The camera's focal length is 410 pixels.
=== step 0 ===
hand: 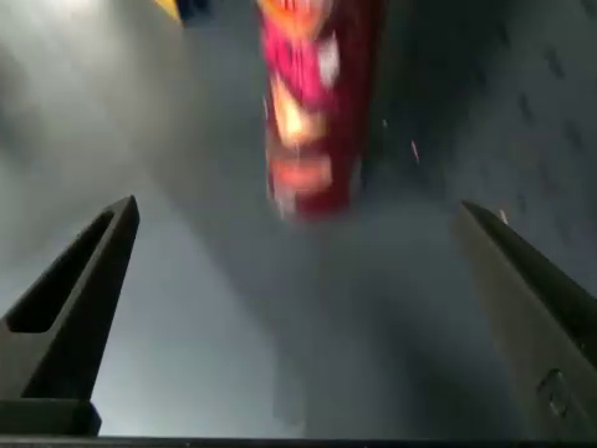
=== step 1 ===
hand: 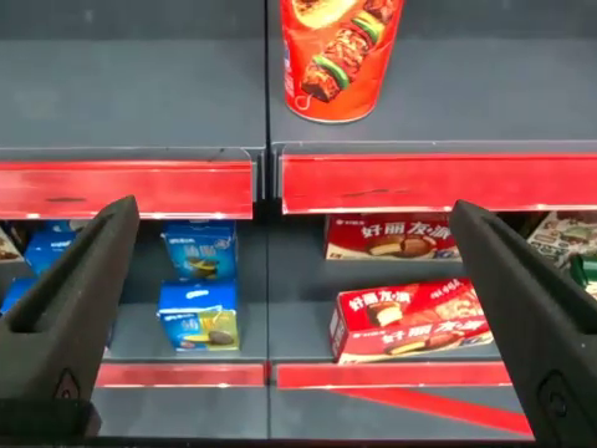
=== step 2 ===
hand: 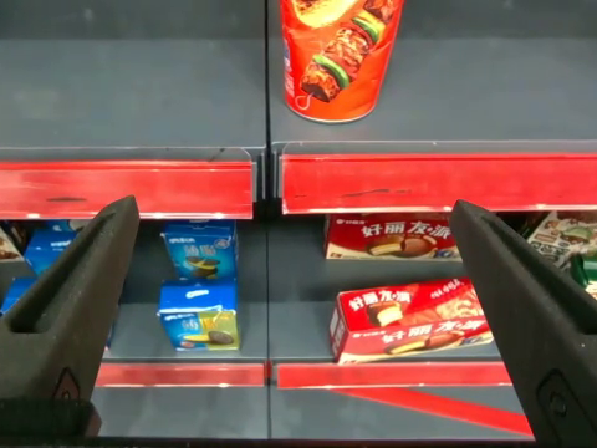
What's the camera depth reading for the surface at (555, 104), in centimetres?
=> 32.4
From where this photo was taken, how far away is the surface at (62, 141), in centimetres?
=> 27.4
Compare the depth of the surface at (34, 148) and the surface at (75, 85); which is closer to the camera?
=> surface at (34, 148)
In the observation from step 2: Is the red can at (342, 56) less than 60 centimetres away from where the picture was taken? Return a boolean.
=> true
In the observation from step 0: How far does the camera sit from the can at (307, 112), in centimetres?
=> 21.3
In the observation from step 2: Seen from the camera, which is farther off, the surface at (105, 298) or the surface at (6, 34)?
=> surface at (6, 34)
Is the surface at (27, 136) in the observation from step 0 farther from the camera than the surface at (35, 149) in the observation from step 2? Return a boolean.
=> true
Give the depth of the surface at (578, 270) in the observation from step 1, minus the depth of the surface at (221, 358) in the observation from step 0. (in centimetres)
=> 29.5
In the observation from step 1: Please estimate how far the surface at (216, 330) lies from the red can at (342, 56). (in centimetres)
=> 38.8
